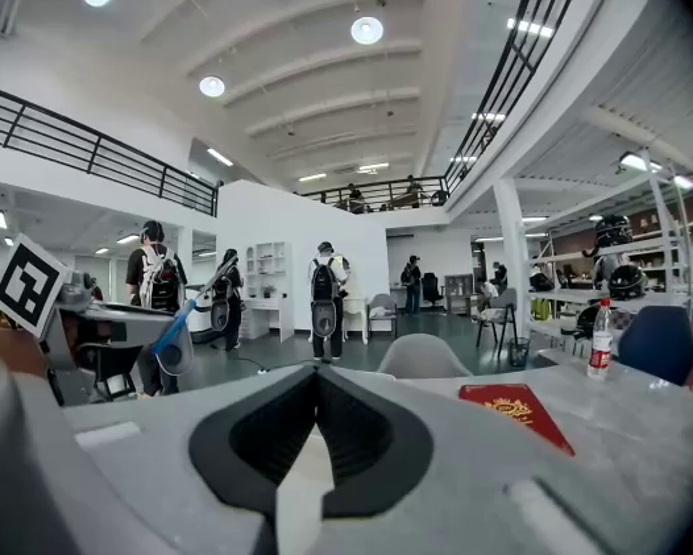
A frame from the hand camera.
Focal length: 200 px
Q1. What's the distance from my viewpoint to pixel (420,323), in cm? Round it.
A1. 428cm

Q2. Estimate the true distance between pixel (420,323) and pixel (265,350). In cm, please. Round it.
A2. 321cm

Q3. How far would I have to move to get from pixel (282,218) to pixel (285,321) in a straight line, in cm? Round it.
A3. 207cm

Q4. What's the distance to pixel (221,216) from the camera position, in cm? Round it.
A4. 415cm

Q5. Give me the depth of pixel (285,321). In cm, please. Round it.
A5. 355cm

